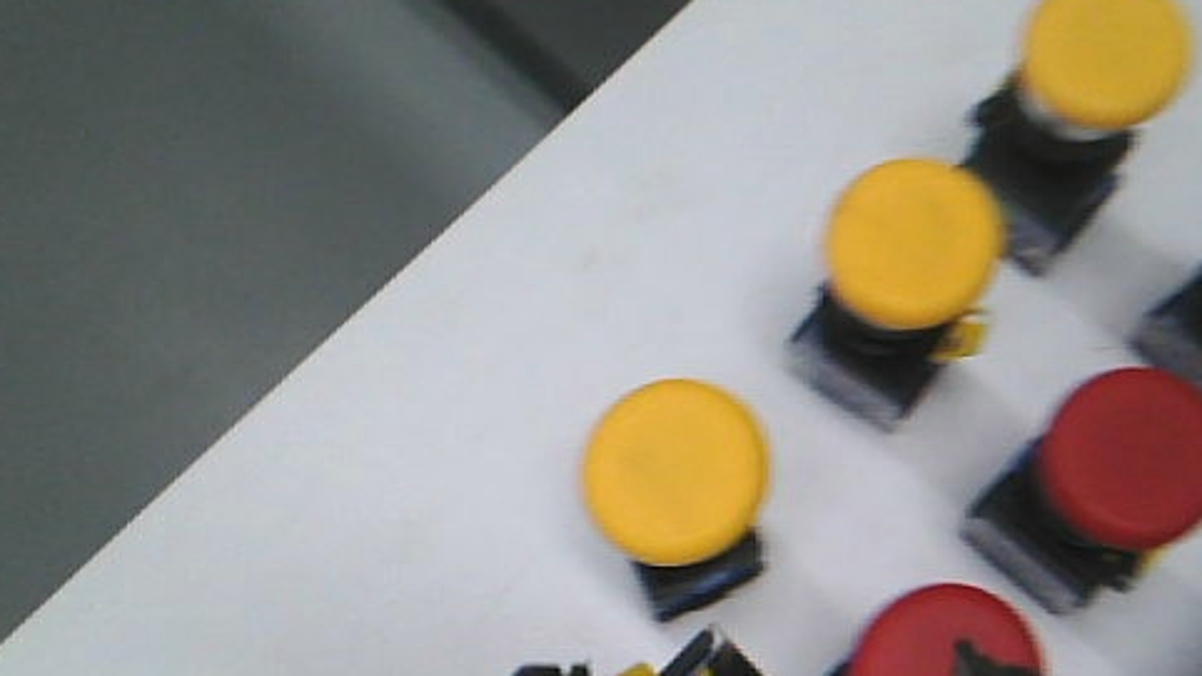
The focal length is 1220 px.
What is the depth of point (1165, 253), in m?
0.341
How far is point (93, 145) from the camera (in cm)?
118.7
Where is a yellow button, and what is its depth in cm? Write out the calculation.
Location: (677, 455)
Endpoints: (675, 380), (675, 564)
Span in the image = 564 − 380 = 184 px
Real span ≈ 3.8 cm
Distance = focal length × real span / span in the image = 1220 × 3.8 / 184 = 25.2 cm
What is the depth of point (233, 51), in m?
1.216
